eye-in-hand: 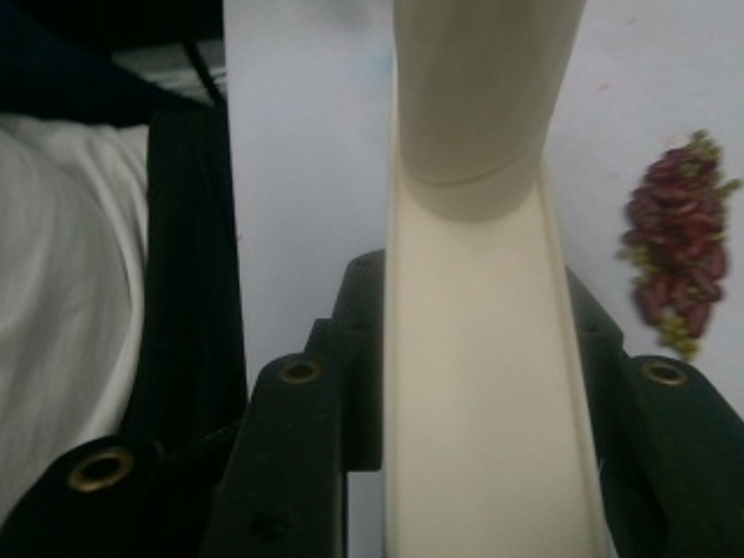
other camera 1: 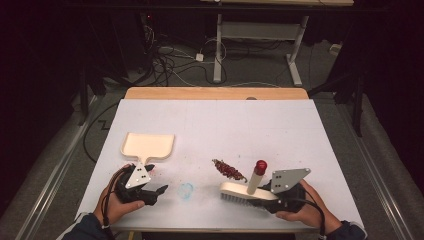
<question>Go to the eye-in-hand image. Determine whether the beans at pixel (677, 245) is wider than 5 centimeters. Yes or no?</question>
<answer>No</answer>
